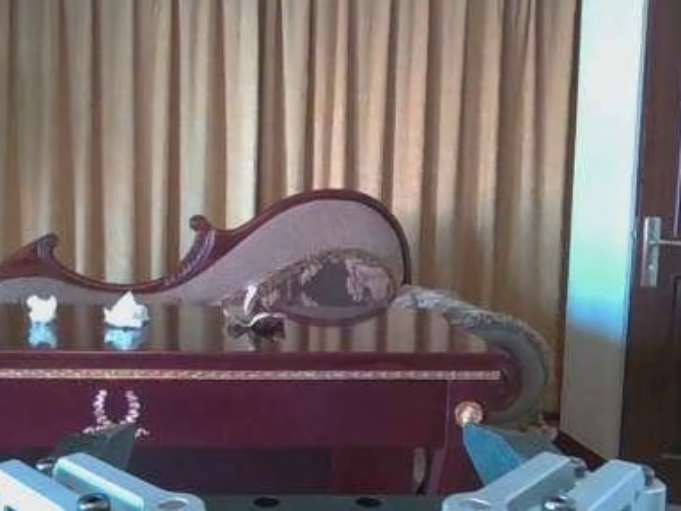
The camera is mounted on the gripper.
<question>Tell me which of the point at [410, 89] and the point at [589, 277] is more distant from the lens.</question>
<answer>The point at [410, 89].</answer>
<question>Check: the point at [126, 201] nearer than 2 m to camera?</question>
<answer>No.</answer>
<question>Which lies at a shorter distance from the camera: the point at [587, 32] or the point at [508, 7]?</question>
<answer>The point at [587, 32].</answer>
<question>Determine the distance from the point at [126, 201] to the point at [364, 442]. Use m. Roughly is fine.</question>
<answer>2.3 m.</answer>
